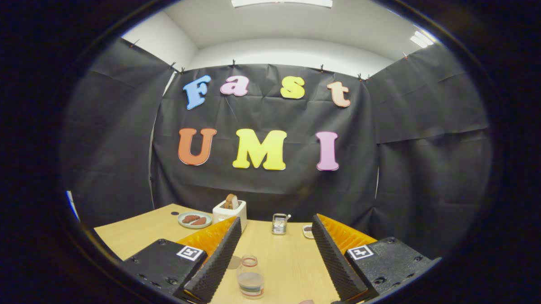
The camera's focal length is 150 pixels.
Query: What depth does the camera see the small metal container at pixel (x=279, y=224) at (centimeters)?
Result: Somewhere near 63.4 centimetres.
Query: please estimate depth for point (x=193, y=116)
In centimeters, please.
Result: Estimated at 109.2 centimetres.
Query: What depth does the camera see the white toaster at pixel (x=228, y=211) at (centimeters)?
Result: I'd estimate 56.3 centimetres.
